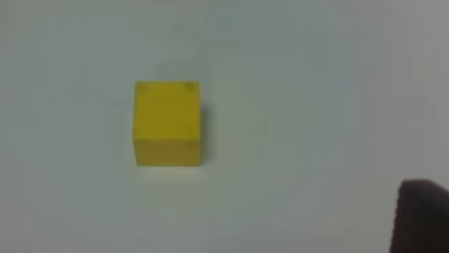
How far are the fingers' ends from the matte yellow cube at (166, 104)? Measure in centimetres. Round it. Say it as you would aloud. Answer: Twenty-four centimetres
